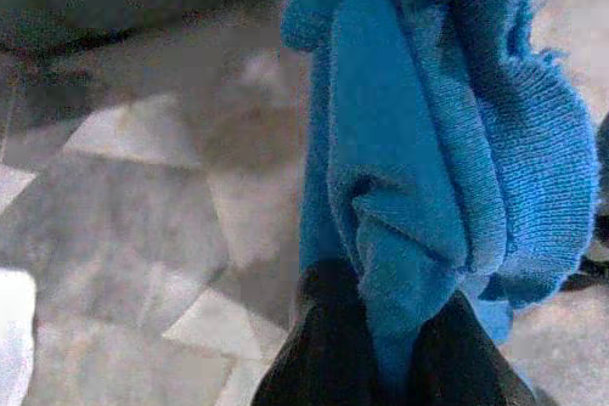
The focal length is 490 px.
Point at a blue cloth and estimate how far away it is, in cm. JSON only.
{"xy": [452, 163], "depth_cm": 6.7}
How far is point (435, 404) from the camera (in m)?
0.06
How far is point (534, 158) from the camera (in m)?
0.07
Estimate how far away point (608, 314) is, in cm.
65.7
